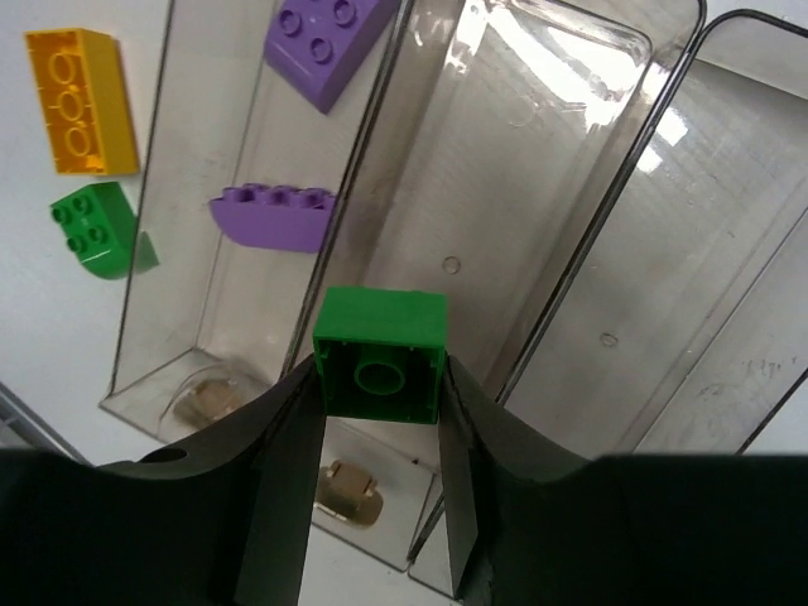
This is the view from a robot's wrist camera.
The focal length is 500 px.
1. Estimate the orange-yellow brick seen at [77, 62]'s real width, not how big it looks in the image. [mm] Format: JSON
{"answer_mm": 39}
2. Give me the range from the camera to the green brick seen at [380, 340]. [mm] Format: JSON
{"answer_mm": 121}
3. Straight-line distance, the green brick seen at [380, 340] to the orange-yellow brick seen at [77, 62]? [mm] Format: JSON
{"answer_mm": 218}
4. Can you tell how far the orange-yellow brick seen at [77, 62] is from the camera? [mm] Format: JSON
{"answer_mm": 227}
